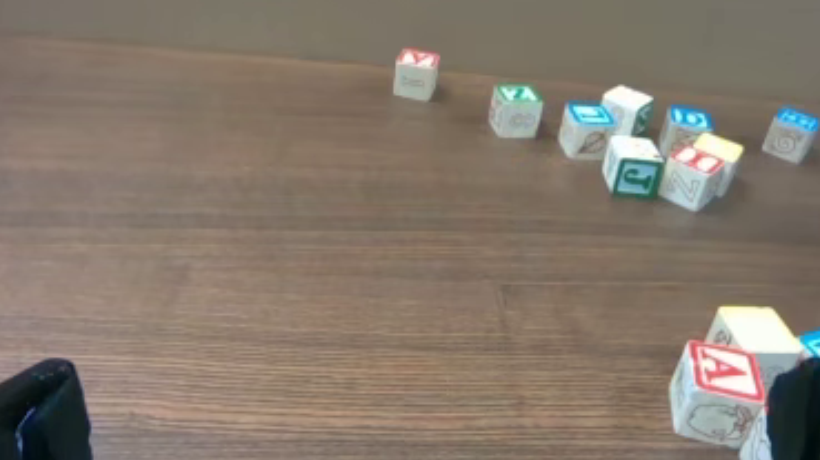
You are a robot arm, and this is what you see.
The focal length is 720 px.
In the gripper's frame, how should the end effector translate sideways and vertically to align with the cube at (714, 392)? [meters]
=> 0.112 meters right, 0.151 meters down
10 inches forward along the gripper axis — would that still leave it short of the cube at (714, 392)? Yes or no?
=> no
